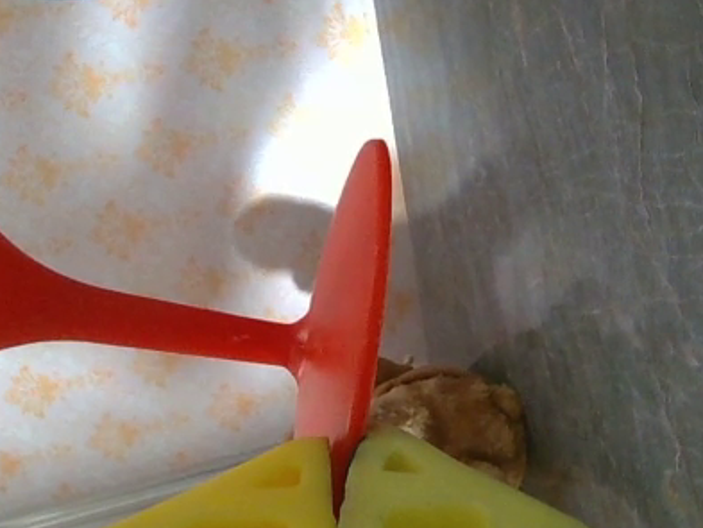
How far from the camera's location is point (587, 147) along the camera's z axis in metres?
0.33

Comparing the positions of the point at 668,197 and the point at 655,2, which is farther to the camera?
the point at 668,197

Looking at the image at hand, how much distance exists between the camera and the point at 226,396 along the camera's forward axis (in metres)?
0.76

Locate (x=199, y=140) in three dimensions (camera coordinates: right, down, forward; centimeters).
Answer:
(-14.5, -11.8, 66.0)

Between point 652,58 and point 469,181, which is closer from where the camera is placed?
point 652,58

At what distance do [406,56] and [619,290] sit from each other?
0.32 metres

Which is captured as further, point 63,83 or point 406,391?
point 63,83

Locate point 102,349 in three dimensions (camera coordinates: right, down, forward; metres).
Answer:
(-0.251, 0.086, 0.712)

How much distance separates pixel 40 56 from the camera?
60.7 cm

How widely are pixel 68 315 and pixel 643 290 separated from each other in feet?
0.82

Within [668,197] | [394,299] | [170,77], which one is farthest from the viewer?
[394,299]

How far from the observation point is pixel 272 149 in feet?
2.22

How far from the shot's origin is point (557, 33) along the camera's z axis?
0.33m

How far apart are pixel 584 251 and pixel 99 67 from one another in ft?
1.53

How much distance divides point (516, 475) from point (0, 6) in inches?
22.27

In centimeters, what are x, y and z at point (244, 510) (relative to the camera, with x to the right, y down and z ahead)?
(-1.1, 2.5, 7.3)

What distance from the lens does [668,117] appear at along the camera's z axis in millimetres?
260

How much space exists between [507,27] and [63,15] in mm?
416

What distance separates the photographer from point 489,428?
1.631ft

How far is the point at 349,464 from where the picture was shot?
3.23 inches

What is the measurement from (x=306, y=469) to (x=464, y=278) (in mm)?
503

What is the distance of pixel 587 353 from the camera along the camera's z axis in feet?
1.26

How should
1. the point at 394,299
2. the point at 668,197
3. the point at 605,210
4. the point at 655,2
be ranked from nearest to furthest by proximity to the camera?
1. the point at 655,2
2. the point at 668,197
3. the point at 605,210
4. the point at 394,299
